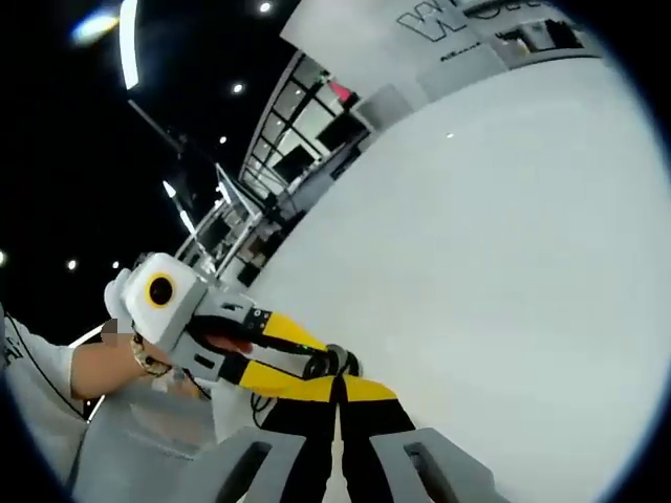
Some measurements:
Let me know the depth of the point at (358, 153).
207.3 cm

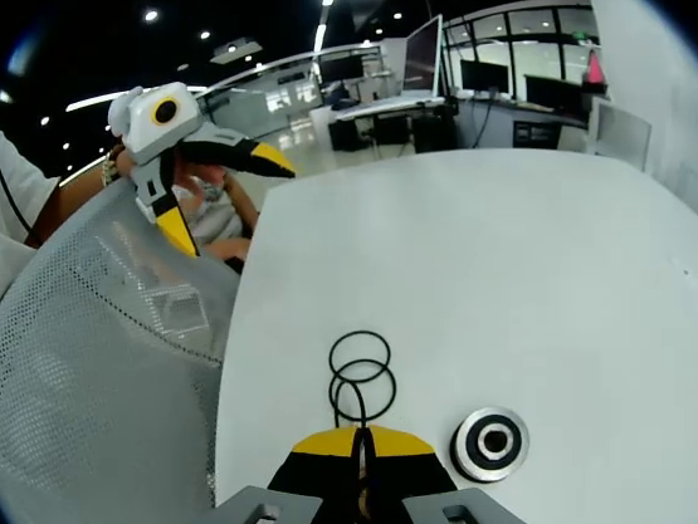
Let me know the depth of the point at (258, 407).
15.7 cm

